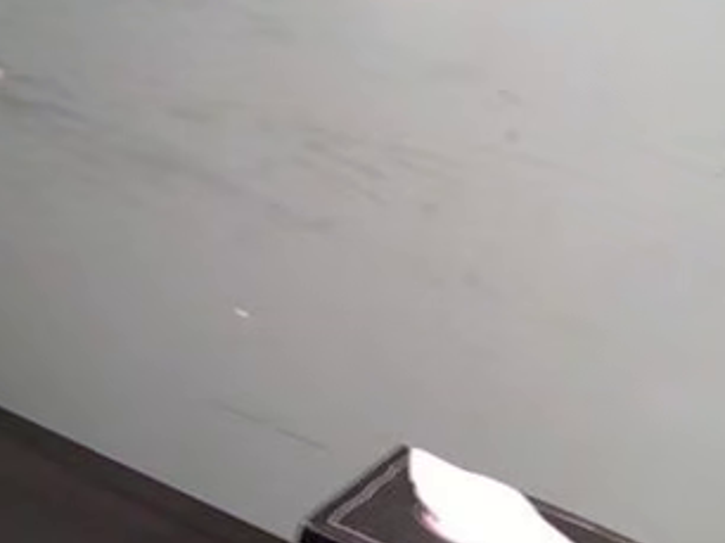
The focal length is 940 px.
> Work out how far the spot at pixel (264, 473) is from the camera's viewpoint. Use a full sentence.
Seen from the camera, the spot at pixel (264, 473) lies at a depth of 831 millimetres.
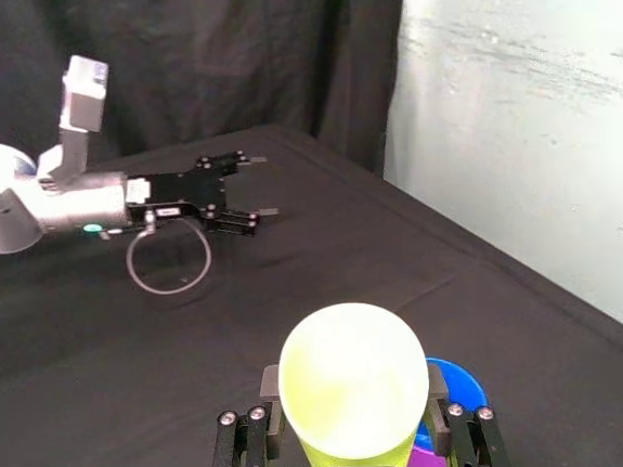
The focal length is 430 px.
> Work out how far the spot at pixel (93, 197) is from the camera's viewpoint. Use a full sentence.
Seen from the camera, the spot at pixel (93, 197) lies at a depth of 414 millimetres.
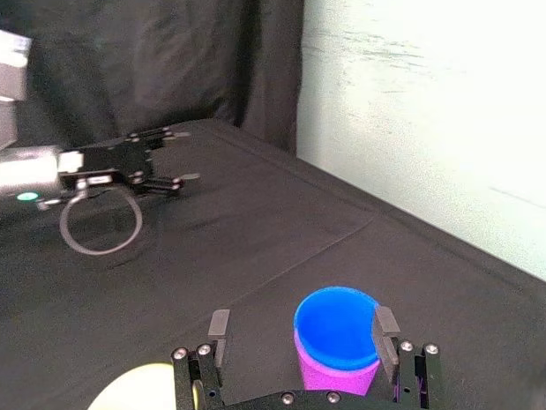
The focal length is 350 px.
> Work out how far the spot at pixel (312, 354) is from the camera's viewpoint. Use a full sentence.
Seen from the camera, the spot at pixel (312, 354) lies at a depth of 222 millimetres.
